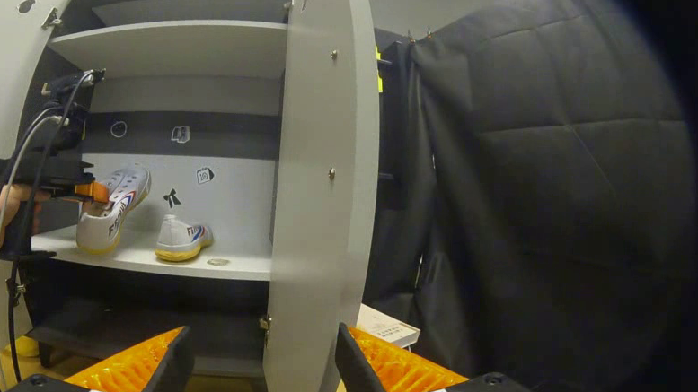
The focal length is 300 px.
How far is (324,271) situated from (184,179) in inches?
21.65

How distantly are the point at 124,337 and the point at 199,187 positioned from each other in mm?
414

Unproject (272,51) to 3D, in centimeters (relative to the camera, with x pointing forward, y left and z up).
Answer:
(49.1, 12.9, 32.8)

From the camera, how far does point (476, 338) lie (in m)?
0.802

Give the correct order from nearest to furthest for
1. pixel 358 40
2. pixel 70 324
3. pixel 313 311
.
1. pixel 358 40
2. pixel 313 311
3. pixel 70 324

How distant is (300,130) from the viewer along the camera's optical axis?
0.281m

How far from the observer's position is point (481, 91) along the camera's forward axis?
848mm

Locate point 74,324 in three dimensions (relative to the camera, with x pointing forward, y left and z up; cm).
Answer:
(28.7, 47.6, -27.1)

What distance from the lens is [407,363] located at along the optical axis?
10.2cm

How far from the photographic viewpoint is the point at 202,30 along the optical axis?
1.241ft

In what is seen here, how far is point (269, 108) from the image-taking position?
64.4 centimetres

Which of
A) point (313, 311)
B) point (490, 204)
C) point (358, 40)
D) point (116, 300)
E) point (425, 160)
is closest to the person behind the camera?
point (358, 40)

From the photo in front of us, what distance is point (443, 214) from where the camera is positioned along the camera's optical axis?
1062mm

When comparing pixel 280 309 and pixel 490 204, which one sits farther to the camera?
pixel 490 204

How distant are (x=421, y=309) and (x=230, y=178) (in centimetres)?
91.5

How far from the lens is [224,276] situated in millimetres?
380

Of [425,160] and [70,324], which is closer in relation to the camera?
[70,324]

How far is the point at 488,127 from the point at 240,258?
2.748 ft

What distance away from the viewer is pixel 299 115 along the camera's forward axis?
0.287 metres

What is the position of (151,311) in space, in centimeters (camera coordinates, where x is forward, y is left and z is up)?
(44.5, 39.4, -27.8)

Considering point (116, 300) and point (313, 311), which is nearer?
point (313, 311)

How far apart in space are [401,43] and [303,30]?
1.095 meters

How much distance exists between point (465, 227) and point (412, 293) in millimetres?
403
